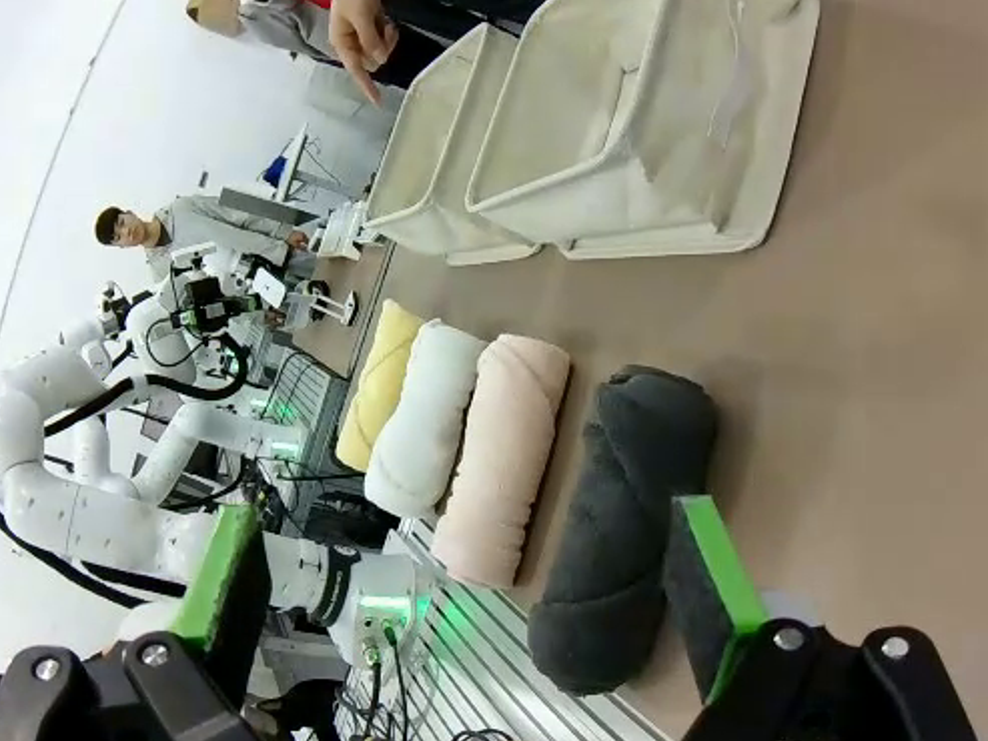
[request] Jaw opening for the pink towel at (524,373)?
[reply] 7.2 centimetres
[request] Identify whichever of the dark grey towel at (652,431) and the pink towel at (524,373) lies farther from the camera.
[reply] The pink towel
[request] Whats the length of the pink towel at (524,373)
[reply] 21.2 centimetres
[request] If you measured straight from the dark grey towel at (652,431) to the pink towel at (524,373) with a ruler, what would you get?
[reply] 19.8 centimetres
